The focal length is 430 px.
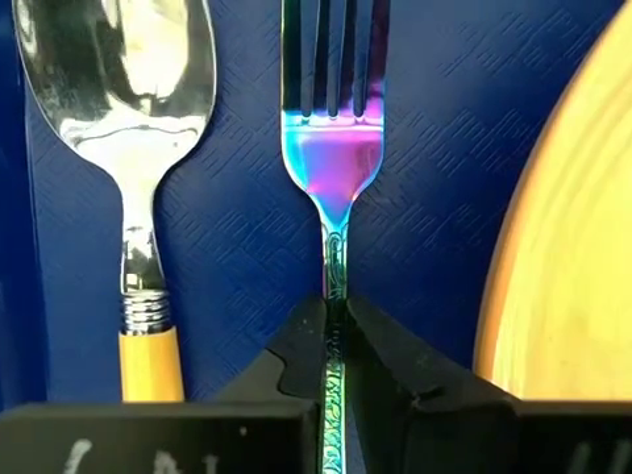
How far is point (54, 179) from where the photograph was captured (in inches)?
4.21

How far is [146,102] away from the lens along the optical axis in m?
0.10

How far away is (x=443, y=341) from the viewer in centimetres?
11.6

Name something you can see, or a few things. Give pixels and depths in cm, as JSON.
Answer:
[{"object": "spoon", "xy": [128, 119], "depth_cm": 10.3}, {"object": "fork", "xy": [333, 145], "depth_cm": 10.4}]

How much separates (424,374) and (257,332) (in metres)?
0.06

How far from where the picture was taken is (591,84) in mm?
108

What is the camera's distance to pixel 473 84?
4.30 inches

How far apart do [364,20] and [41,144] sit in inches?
3.44

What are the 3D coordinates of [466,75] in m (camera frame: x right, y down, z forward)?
(0.037, -0.040, 0.109)

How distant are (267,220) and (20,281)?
6.9cm

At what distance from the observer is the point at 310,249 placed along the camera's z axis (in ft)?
0.37

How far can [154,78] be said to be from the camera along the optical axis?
102 mm

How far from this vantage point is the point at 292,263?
0.11m

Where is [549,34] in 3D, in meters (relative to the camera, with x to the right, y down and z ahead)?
(0.057, -0.050, 0.108)

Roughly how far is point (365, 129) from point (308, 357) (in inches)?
2.33
